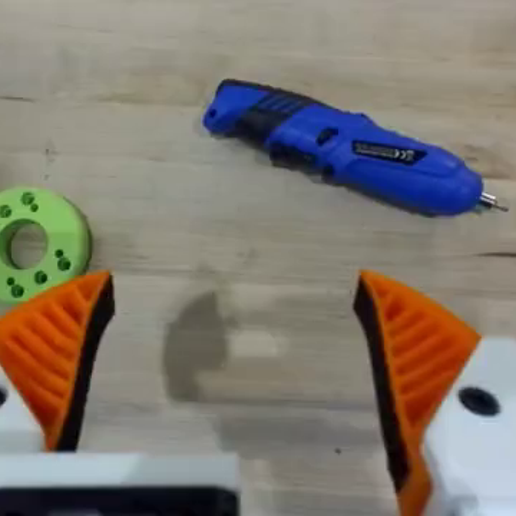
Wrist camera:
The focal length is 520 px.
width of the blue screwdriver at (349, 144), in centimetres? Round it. About 5 centimetres.
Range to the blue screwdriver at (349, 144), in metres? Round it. Close to 0.37 metres.
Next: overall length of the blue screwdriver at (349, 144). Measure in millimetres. 229 millimetres end to end.
